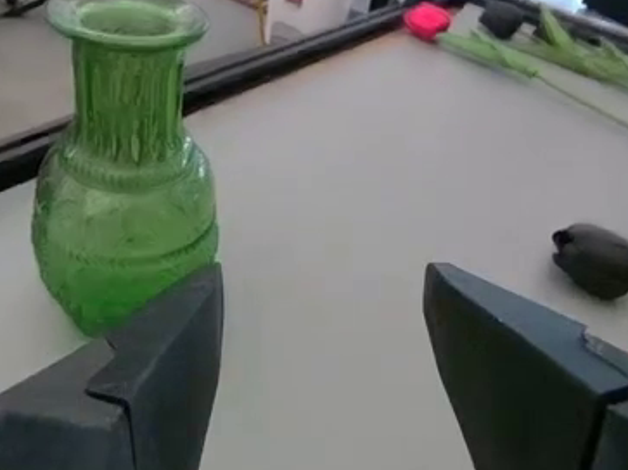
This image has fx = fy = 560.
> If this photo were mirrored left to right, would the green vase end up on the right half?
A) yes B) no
A)
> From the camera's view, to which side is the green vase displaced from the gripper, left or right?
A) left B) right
A)
